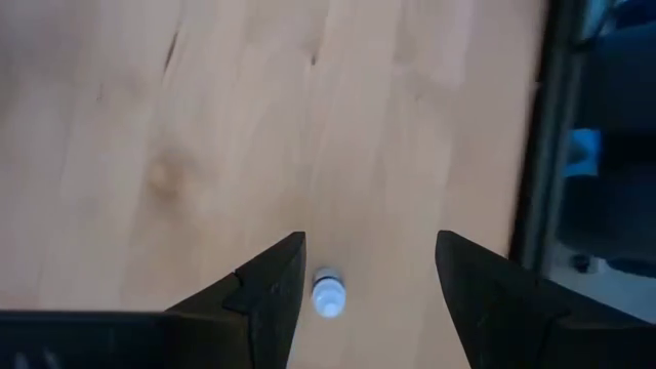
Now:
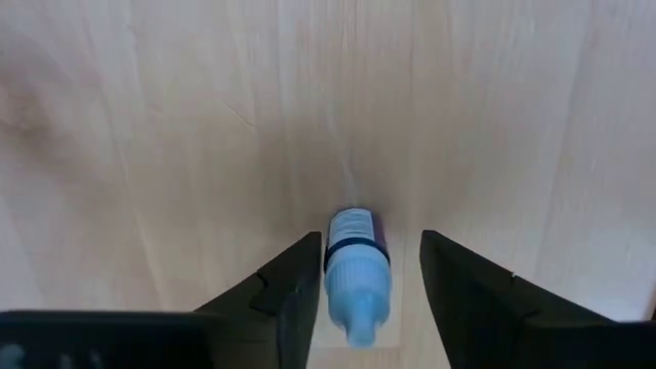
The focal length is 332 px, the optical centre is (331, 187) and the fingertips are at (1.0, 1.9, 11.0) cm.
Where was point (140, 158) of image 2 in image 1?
[223, 222]
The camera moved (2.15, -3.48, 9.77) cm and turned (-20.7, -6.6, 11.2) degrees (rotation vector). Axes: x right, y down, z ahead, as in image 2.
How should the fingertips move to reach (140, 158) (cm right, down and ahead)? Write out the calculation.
Match in image 1: (223, 222)
Lens distortion: small
With the camera's turn undone = (223, 222) rotated by (20.7, 6.6, -11.2) degrees = (260, 118)
Shift in x = 260 − 140 = 120 px
Pixels from centre = 260 − 331 = -71 px
Depth = (focal length × move right − pixels from centre × move ahead) / shift = (332 × 2.15 − (-71) × 9.77) / 120 = (713.8 − (-693.67)) / 120 = 1407.47 / 120 = 11.7 cm
Right of the camera = (x − centre x) × depth / focal length = (140 − 331) × 11.7 / 332 = -6.7 cm
Down from the camera = (y − centre y) × depth / focal length = (158 − 187) × 11.7 / 332 = -1.0 cm
From the fingertips = (right, down, depth) − fingertips = (-6.7, -1.0, 11.7) − (1.0, 1.9, 11.0) = (-7.7, -2.9, 0.7) cm
Between the fingers? no
